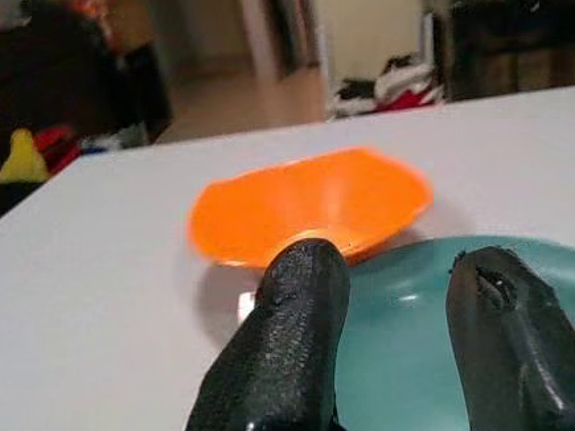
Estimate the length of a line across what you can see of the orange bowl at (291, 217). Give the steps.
Actual span: about 16.7 cm
Edge pixels: (190, 240), (429, 186)
Span in the image = sqrt((429 - 190)^2 + (240 - 186)^2) = 245 px
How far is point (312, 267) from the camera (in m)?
0.081
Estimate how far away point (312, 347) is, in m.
0.067
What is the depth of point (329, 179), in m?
0.444
